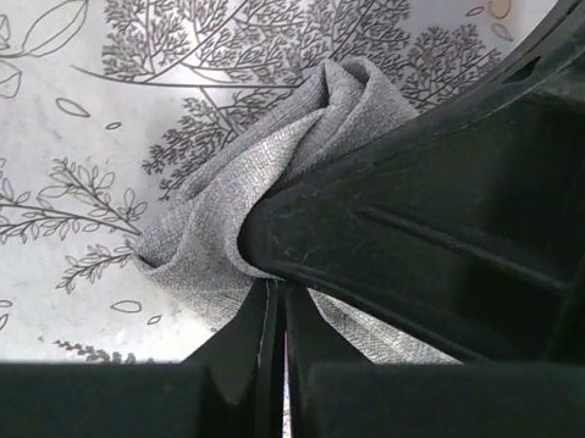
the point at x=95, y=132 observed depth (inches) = 5.6
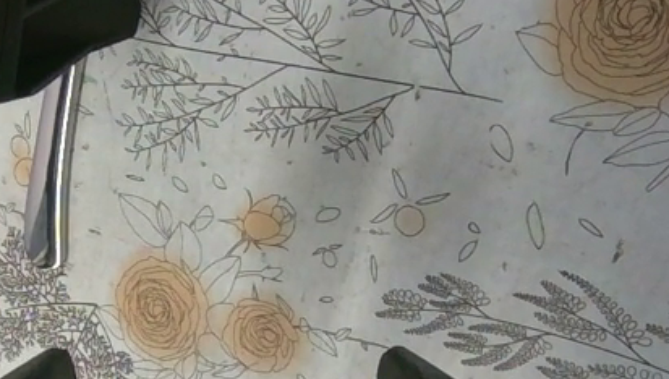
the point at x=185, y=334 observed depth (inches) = 9.7
